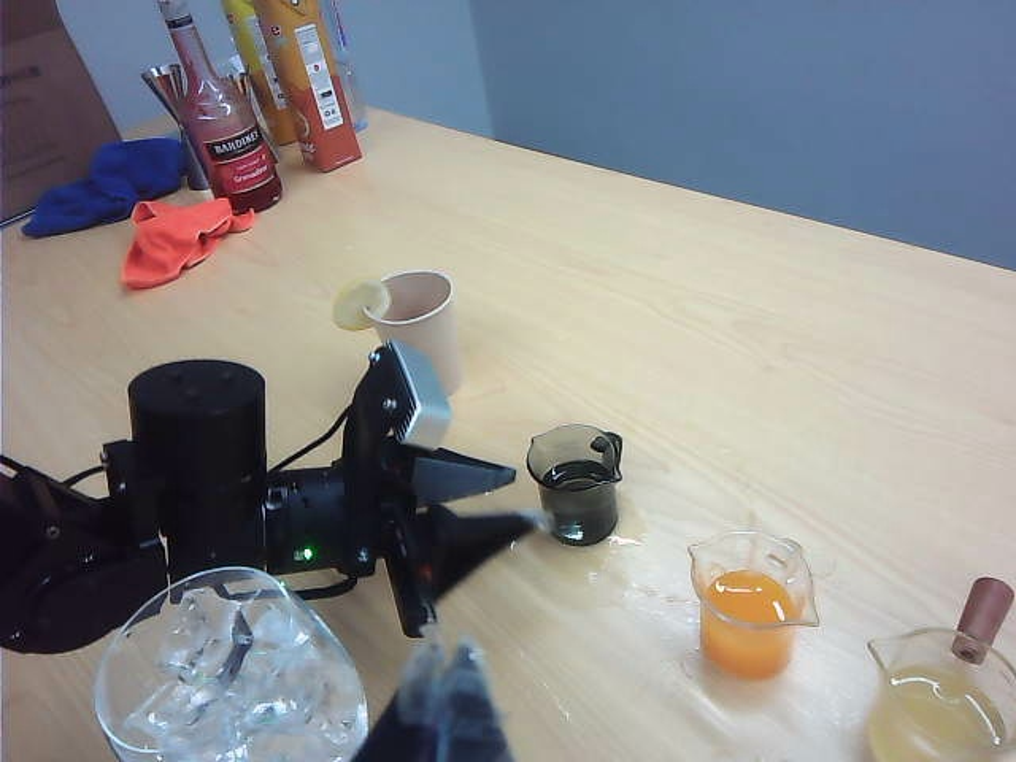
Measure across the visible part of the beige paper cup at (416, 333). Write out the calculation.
Actual span ≈ 6.0 cm
Edges: (381, 338), (457, 329)
Apparent span = sqrt((457 - 381)^2 + (338 - 329)^2) = 77 px
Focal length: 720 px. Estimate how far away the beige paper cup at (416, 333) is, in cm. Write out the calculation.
Depth = focal length * actual span / apparent span = 720 * 6.0 / 77 = 56.1 cm
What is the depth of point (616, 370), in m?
0.610
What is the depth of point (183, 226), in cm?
87.6
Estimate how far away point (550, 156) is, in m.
0.965
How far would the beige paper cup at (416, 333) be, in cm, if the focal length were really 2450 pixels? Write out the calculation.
Depth = focal length * actual span / apparent span = 2450 * 6.0 / 77 = 190.9 cm
